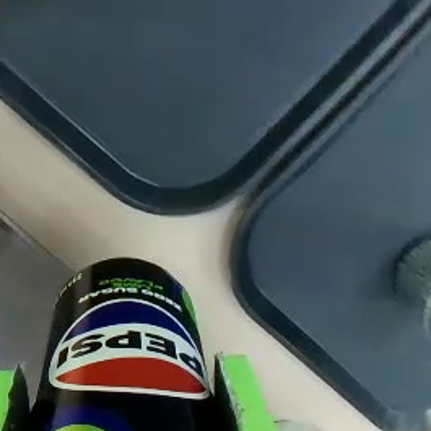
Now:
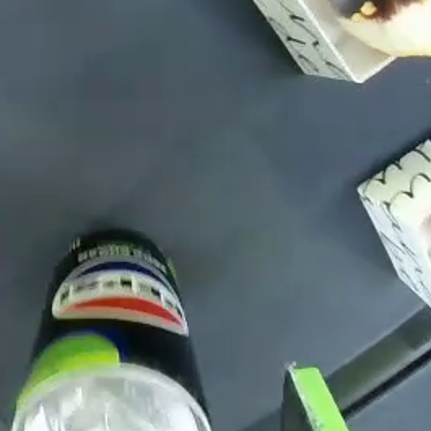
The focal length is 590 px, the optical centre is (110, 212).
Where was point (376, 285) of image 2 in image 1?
out of view
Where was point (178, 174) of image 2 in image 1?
out of view
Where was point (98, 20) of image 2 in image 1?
out of view
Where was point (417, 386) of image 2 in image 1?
[424, 55]
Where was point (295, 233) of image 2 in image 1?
out of view
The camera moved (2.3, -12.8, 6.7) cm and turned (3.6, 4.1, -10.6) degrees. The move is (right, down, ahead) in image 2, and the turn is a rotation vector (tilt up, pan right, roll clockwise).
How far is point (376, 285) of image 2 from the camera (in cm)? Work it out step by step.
Same point in image 1: out of view, so can't triangulate
Depth by eye: about 24.6 cm
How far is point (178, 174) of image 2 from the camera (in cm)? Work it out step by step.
Same point in image 1: out of view, so can't triangulate
Depth by eye: about 23.3 cm
